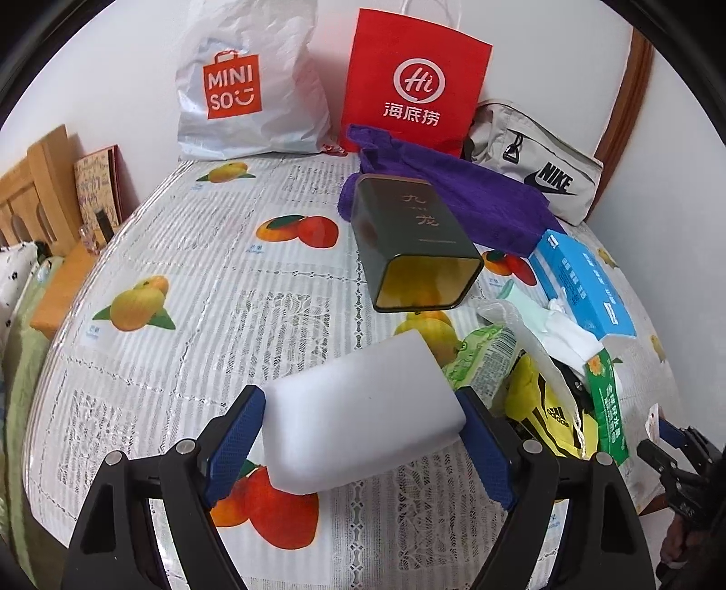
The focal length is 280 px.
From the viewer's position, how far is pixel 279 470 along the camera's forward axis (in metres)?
0.093

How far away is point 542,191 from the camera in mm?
423

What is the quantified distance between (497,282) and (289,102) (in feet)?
1.166

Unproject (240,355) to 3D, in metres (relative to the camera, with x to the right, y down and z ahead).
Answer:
(-0.081, 0.028, 0.178)

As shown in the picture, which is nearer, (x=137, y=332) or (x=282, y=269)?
(x=137, y=332)

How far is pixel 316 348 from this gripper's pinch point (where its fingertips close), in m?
0.070

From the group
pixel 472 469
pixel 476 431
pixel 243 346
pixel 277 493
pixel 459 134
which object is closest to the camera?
pixel 476 431

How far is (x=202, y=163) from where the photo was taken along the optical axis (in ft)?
1.142

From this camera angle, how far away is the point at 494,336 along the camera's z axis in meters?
0.153

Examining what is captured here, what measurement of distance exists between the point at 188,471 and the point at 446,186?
0.444m

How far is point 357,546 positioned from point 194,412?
0.419 ft

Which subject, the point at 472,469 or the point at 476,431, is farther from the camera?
the point at 472,469

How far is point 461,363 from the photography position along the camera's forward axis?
152mm

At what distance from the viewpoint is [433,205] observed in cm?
22.2

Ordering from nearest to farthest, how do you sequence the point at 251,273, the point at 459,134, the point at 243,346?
the point at 243,346
the point at 251,273
the point at 459,134

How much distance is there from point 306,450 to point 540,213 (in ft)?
1.650

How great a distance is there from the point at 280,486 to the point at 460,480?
0.117m

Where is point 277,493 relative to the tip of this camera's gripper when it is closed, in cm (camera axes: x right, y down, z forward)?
(-4.6, 6.6, 0.0)

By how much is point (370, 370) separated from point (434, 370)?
2.6 centimetres

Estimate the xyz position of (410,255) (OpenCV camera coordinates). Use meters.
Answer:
(0.034, -0.039, 0.178)

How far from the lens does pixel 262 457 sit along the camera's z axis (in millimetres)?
142

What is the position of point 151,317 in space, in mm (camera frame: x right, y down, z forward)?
(-167, 2, 180)

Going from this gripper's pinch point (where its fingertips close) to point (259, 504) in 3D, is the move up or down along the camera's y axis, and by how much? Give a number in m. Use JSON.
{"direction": "down", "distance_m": 0.073}

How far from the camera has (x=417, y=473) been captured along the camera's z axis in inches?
5.86

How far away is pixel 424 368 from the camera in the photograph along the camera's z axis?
0.108m

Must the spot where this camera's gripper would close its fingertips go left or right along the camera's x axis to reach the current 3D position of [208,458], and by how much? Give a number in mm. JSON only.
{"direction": "left", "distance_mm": 41}
